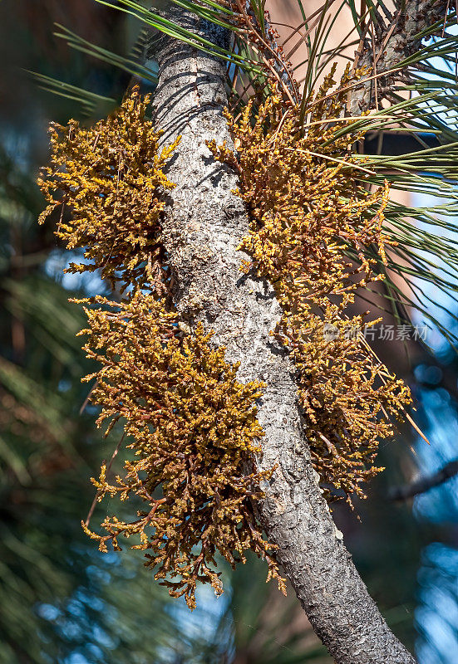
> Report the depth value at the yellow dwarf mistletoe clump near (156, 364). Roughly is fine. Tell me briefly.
Approximately 41 centimetres.
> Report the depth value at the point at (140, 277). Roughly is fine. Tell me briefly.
It's 45 centimetres away.
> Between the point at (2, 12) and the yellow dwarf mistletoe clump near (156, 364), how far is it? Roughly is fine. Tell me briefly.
About 25 centimetres, straight-line.
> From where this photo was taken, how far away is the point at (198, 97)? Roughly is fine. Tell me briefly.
The depth is 44 centimetres.
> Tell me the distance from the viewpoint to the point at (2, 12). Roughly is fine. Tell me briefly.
The point at (2, 12) sits about 50 centimetres away.
